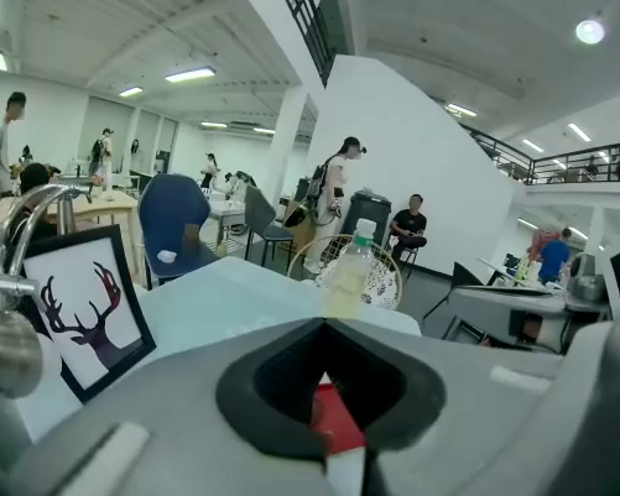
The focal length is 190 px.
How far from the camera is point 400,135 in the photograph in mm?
2474

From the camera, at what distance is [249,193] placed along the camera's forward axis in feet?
4.980

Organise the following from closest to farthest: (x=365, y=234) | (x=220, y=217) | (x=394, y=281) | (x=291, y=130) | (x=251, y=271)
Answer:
(x=365, y=234) < (x=251, y=271) < (x=394, y=281) < (x=220, y=217) < (x=291, y=130)

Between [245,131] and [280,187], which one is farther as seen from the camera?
[245,131]

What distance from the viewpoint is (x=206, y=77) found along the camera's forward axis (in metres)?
2.364

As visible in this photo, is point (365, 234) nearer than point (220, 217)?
Yes

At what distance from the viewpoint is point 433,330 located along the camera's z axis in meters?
1.573

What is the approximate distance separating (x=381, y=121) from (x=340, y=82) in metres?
1.057

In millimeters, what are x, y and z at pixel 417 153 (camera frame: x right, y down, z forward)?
(1726, -1485, 2482)

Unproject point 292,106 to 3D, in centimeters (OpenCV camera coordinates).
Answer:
(-25.8, -188.6, 209.5)

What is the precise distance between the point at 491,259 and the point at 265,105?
5.450m

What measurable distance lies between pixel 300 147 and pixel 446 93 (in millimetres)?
4736

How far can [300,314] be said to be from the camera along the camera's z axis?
1.402 feet

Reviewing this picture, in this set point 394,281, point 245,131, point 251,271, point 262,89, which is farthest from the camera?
point 245,131

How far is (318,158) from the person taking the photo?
2.915 meters

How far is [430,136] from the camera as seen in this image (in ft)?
7.709

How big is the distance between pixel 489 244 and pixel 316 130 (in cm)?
371.8

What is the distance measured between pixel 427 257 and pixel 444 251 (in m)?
0.333

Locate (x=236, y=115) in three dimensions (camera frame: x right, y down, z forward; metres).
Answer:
(-1.817, -3.140, 3.705)

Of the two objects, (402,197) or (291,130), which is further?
(402,197)

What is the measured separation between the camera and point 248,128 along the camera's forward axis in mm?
3956

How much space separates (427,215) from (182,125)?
6.307 m

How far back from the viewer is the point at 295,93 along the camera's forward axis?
2.040 metres
